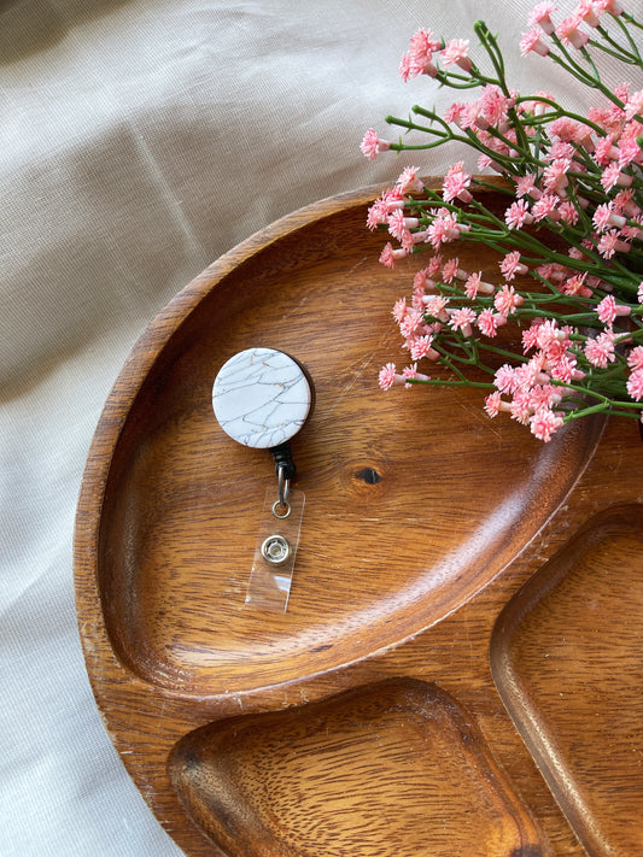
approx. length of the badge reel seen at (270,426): 9.0cm
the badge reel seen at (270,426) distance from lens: 39.0cm
